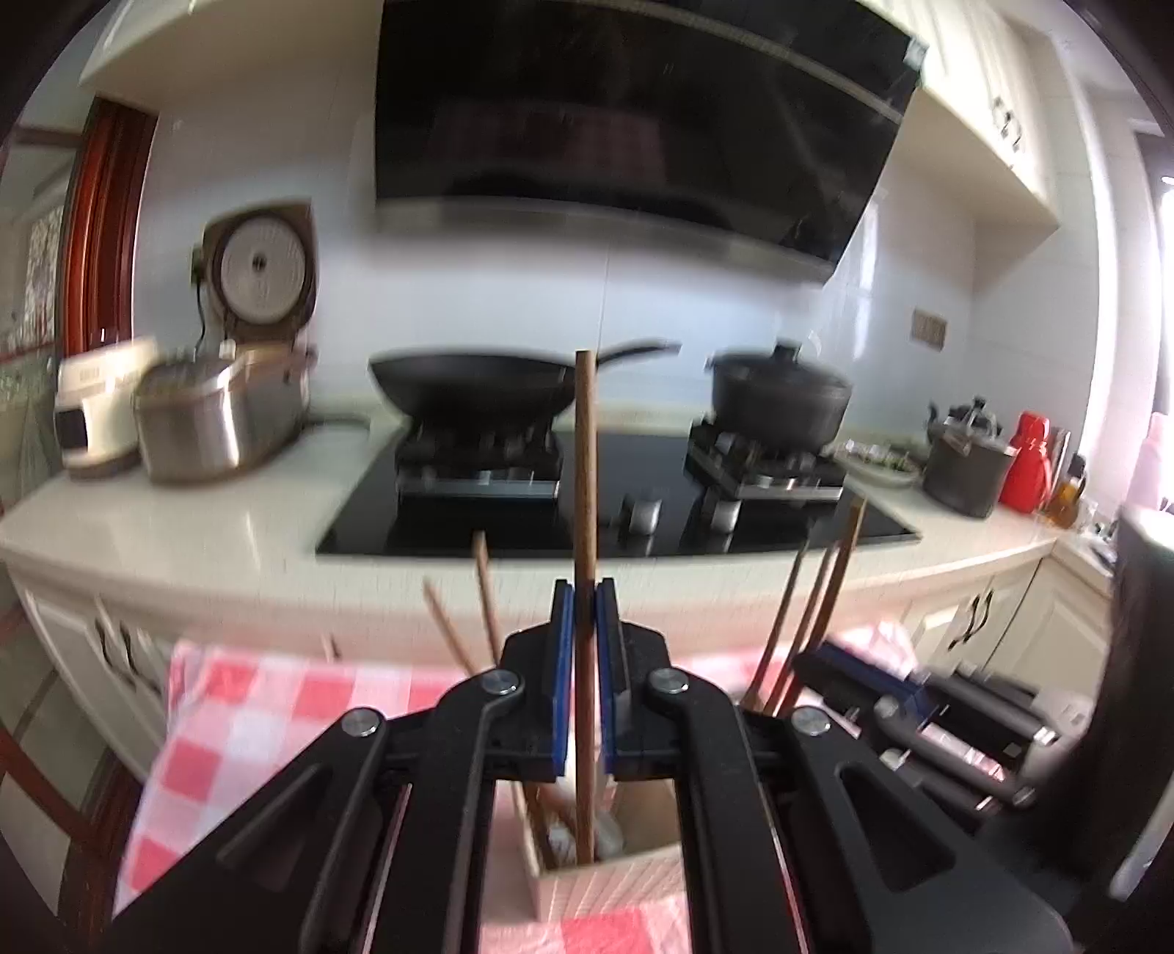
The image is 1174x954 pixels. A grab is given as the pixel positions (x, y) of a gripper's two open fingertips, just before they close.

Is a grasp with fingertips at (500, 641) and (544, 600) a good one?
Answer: No

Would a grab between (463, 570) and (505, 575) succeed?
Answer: Yes

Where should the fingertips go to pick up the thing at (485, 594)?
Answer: [[463, 594], [505, 591]]

